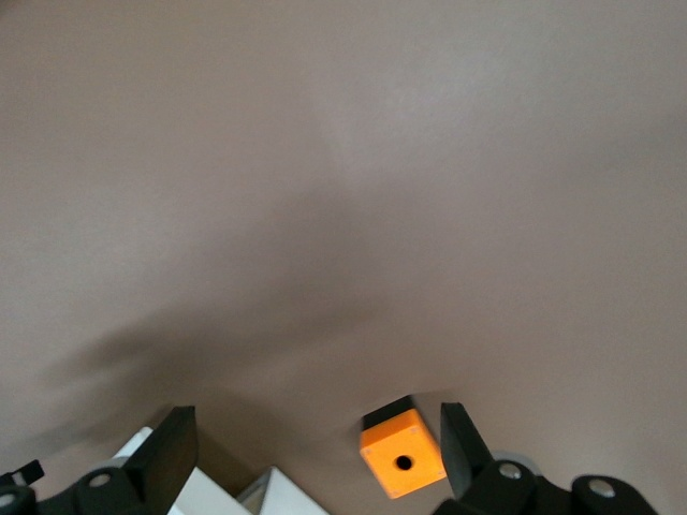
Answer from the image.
[request] Point to the orange box. Write null for anything that's not in the picture.
[reply] (402, 460)
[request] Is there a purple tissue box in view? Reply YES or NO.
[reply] NO
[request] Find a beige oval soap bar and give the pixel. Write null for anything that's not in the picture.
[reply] null
